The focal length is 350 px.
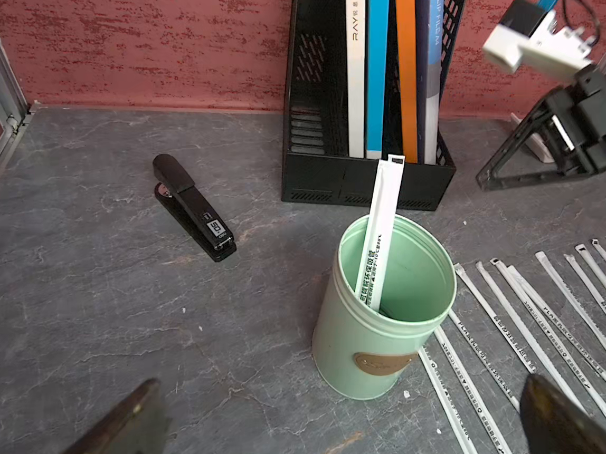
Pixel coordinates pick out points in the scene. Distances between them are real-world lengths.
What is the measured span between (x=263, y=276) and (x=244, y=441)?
0.542 feet

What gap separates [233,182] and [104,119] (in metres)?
0.244

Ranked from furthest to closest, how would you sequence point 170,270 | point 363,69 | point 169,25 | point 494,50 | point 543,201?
1. point 543,201
2. point 169,25
3. point 170,270
4. point 363,69
5. point 494,50

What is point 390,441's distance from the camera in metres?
0.365

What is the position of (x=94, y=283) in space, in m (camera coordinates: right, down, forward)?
(-0.230, 0.056, 0.435)

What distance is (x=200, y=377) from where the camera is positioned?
1.266 ft

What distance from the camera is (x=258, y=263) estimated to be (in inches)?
18.55

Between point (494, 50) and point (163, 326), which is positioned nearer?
point (494, 50)

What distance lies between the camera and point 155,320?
416 millimetres

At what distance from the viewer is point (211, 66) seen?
0.632m

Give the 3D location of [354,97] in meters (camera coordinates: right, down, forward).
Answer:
(0.065, -0.151, 0.423)

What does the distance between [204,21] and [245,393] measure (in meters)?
0.518

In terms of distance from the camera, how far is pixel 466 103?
762 millimetres

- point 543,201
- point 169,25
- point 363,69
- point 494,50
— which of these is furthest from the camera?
point 543,201

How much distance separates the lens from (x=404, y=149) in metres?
0.495

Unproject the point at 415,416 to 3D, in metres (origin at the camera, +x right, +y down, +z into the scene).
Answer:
(0.119, 0.184, 0.380)

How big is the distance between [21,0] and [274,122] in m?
0.389

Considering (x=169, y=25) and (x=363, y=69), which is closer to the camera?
(x=363, y=69)

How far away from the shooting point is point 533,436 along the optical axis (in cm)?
8.8

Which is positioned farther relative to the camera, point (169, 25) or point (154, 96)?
point (154, 96)

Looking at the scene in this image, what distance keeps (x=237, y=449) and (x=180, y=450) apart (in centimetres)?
5.0

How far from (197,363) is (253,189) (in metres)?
0.244

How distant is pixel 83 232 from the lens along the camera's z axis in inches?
18.69
